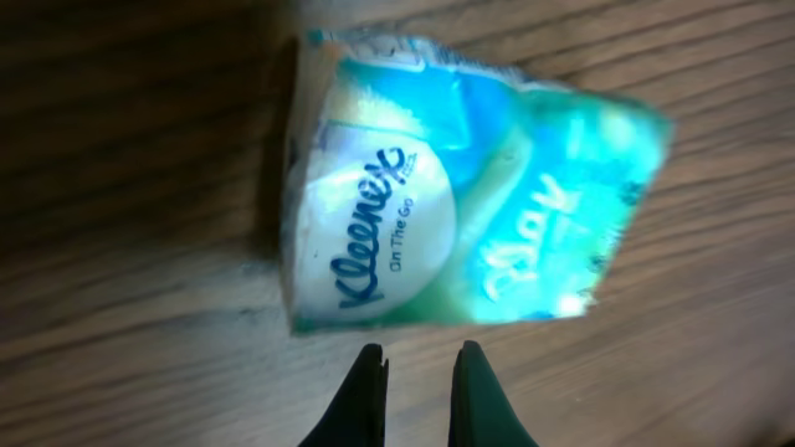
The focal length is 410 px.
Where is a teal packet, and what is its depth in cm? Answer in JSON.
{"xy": [473, 169], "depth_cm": 7.2}
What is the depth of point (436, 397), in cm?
14.4
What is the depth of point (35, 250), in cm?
7.6
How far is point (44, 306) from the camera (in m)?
0.081
